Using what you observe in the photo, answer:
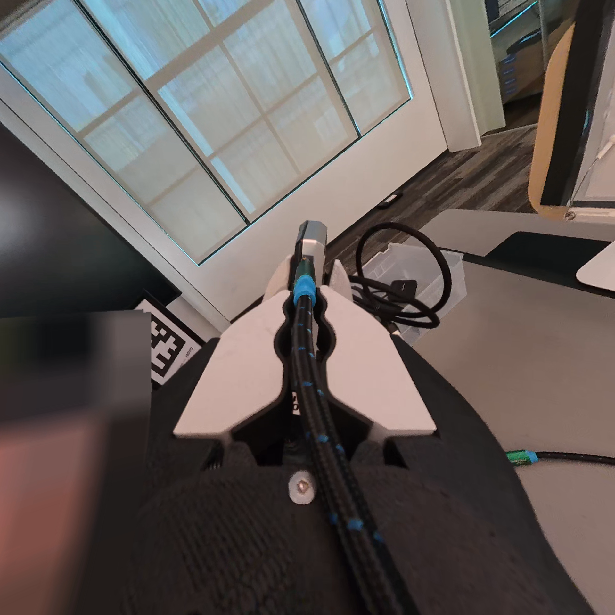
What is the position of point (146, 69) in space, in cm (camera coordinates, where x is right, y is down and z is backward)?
(-133.8, -197.3, -214.0)

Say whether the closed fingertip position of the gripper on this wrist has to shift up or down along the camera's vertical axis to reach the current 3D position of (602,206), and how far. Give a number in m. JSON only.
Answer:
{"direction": "up", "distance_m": 0.123}

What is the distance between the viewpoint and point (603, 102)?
30.5cm

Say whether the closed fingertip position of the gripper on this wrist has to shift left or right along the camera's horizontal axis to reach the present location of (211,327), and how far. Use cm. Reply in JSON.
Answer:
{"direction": "left", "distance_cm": 103.9}

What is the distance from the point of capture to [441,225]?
0.772 meters

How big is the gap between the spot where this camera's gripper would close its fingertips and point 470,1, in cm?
378.5

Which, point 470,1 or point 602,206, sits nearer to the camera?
point 602,206

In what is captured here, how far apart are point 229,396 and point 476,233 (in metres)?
0.770

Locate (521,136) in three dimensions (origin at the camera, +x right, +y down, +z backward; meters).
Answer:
(2.008, -1.599, -2.419)

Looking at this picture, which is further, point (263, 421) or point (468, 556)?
point (263, 421)

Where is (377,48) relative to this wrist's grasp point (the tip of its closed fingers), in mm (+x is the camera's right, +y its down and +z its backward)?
(704, -2583, -2436)

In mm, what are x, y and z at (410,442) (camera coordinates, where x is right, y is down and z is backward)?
(25, 32, -62)

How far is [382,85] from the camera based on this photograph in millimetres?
2709

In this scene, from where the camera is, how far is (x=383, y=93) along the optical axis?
273.9 centimetres

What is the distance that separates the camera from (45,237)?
110.8 centimetres

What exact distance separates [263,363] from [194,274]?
9.693 feet

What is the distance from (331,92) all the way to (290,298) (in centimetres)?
329.9

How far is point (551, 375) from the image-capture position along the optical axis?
1.180 ft

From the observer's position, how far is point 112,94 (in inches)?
83.99

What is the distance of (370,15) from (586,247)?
334.5 centimetres

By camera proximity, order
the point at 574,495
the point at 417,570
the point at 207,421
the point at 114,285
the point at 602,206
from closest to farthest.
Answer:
the point at 417,570 < the point at 207,421 < the point at 574,495 < the point at 602,206 < the point at 114,285

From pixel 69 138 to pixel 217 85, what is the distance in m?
1.303

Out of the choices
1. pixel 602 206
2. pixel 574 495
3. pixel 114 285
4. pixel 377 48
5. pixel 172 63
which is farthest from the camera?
pixel 377 48

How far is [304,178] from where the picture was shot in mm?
2812

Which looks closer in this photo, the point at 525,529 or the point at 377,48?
the point at 525,529

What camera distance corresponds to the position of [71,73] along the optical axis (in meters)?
2.020

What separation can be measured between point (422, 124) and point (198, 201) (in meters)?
2.607
